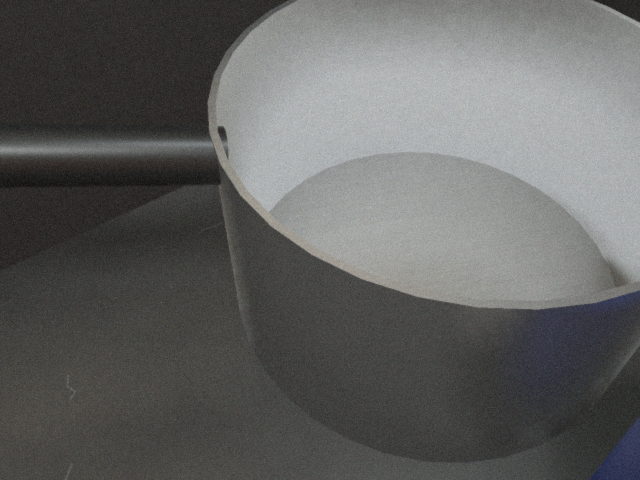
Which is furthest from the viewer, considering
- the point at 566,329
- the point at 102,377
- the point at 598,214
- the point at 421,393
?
the point at 598,214

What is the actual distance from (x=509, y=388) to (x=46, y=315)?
0.724 ft

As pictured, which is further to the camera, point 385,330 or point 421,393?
point 421,393

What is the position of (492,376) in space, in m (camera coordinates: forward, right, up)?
(0.228, 0.058, -0.046)

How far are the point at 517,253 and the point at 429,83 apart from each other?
10.4 cm

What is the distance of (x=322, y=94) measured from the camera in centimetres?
35.6

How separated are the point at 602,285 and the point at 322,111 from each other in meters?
0.170

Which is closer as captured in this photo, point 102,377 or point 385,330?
point 385,330

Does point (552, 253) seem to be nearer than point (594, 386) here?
No

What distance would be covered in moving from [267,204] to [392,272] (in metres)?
0.078

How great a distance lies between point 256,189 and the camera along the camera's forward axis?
346 millimetres

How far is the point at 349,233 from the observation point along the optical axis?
363 millimetres

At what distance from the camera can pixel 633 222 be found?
32.6 cm

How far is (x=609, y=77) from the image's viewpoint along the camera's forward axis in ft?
1.049

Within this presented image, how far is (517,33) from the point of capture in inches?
13.35

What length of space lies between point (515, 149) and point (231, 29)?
370 mm

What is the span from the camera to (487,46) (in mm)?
350

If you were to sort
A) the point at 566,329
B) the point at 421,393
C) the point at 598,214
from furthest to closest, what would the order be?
the point at 598,214 → the point at 421,393 → the point at 566,329

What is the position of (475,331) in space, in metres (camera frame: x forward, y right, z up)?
(0.206, 0.047, -0.028)

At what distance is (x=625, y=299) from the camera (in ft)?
0.667

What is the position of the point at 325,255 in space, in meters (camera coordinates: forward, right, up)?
(0.208, 0.002, -0.005)

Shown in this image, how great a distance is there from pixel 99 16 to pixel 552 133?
15.41 inches

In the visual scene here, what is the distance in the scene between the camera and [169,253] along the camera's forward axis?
35.7 centimetres
